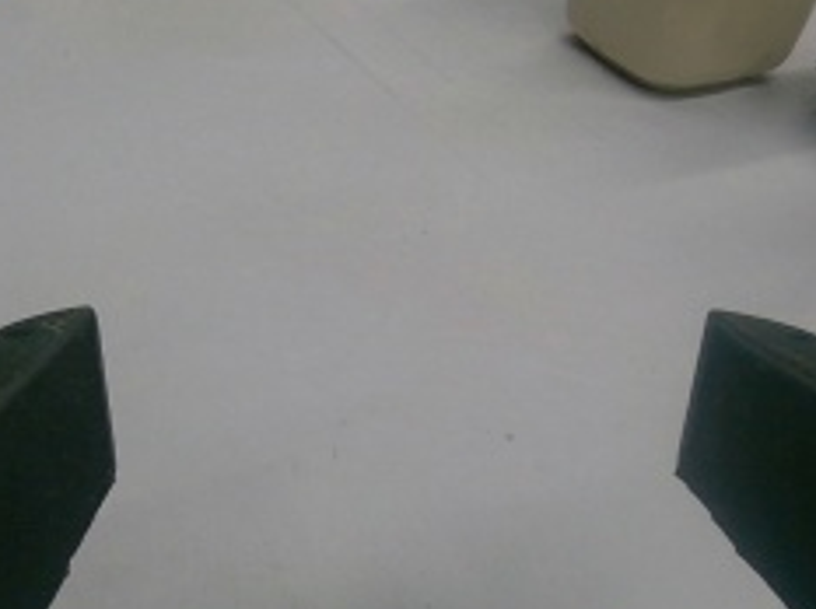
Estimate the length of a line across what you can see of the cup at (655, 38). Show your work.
Real size: about 8.6 cm
Endpoints: (579, 38), (796, 38)
Size in the image = 796 - 579 = 217 px
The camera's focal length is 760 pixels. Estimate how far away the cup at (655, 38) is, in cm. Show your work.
Distance from the camera = focal length * real size / size in the image = 760 * 8.6 / 217 = 30.1 cm
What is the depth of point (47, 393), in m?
0.086
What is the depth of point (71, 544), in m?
0.092
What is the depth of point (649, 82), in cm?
30.8
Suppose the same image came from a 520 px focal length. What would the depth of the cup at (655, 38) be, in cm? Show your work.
Distance from the camera = focal length * real size / size in the image = 520 * 8.6 / 217 = 20.6 cm
